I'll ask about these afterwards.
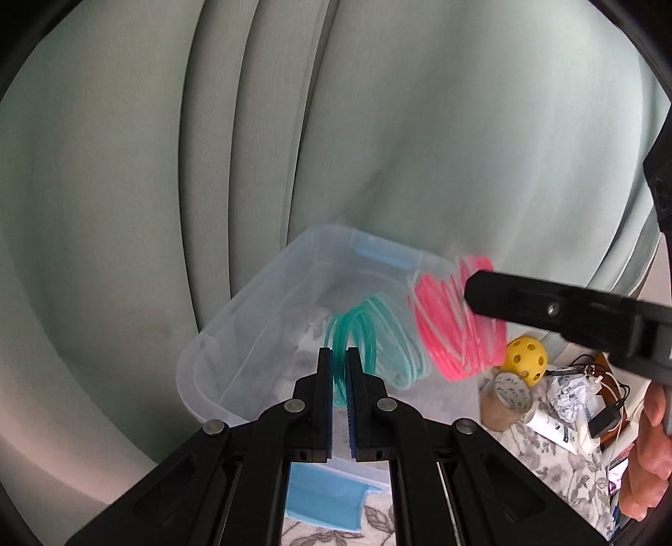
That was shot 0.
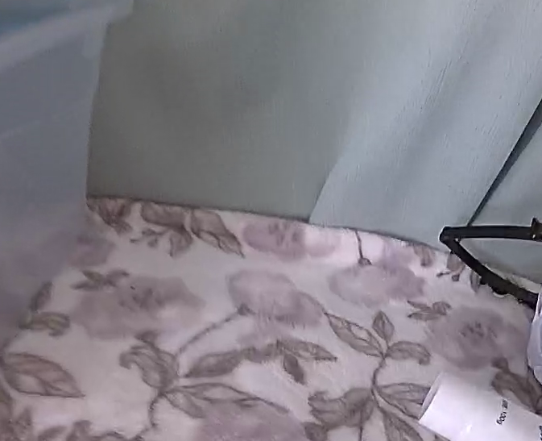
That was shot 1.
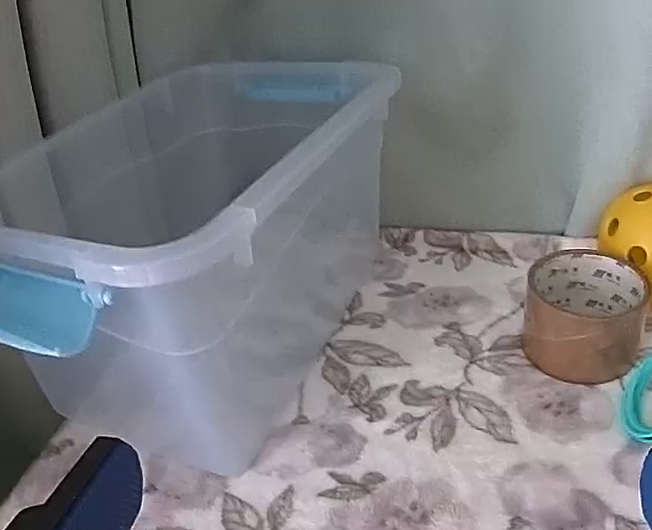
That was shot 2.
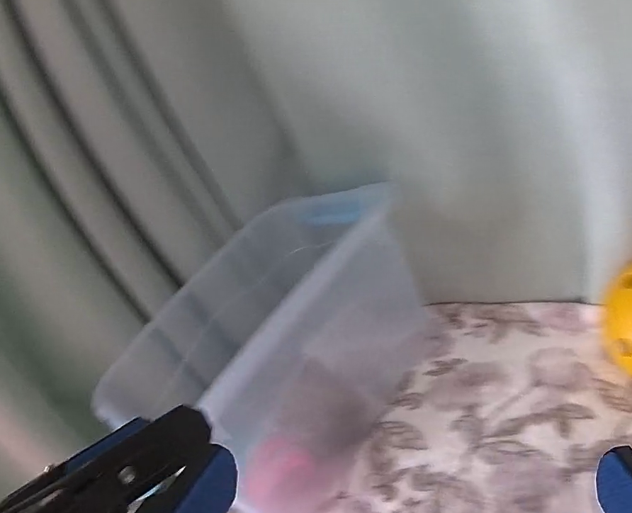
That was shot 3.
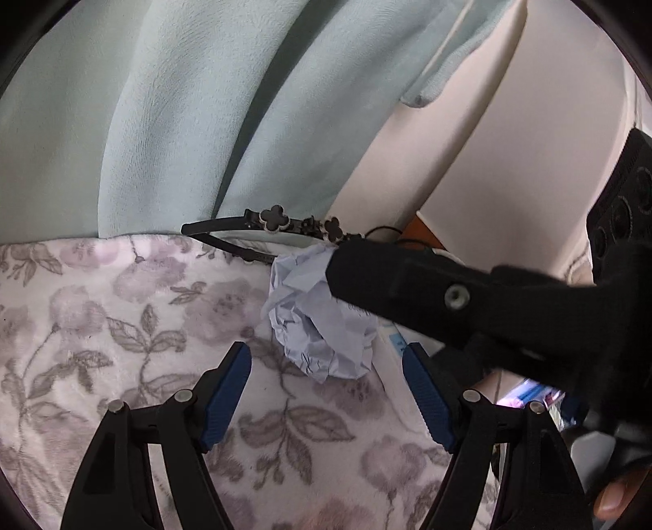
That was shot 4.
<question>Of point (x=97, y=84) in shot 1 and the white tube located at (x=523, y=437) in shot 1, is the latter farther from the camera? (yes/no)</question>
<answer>no</answer>
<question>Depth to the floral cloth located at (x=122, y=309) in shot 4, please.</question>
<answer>Its depth is about 14.5cm.</answer>
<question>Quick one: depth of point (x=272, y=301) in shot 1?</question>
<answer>It's 30.4cm away.</answer>
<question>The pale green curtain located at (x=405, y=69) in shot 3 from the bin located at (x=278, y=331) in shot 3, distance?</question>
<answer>It's about 20.5cm.</answer>
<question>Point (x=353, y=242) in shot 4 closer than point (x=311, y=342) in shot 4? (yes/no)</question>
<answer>yes</answer>
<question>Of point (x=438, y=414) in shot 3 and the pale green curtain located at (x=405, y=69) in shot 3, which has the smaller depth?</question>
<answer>The pale green curtain located at (x=405, y=69) in shot 3 is nearer.</answer>
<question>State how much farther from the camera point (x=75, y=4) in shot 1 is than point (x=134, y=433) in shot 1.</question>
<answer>About 6.7cm.</answer>
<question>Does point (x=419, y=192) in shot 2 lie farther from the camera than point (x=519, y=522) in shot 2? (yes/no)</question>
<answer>yes</answer>
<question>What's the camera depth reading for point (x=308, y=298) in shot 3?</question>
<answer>I'd say 30.1cm.</answer>
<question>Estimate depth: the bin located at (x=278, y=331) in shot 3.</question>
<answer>28.5cm, roughly.</answer>
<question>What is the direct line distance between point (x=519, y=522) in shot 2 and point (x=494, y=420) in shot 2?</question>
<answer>I get 7.7cm.</answer>
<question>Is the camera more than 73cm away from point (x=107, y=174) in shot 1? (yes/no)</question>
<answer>no</answer>
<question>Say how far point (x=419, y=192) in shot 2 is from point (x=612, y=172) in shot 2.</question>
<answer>It comes to 16.5cm.</answer>
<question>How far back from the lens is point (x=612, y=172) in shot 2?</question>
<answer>The depth is 42.4cm.</answer>
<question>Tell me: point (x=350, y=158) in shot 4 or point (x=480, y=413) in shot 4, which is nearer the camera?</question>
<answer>Point (x=480, y=413) in shot 4 is closest.</answer>
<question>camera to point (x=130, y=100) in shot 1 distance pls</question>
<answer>The camera is 31.9cm from point (x=130, y=100) in shot 1.</answer>
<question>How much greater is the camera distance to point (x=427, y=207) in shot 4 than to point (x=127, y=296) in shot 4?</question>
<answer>Looks like 10.4cm.</answer>
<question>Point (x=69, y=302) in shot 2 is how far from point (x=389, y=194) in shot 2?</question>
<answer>32.1cm</answer>
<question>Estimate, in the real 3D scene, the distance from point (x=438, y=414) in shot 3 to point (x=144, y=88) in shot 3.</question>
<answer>Approximately 45.3cm.</answer>
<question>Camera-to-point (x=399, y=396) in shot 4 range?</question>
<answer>Somewhere near 19.2cm.</answer>
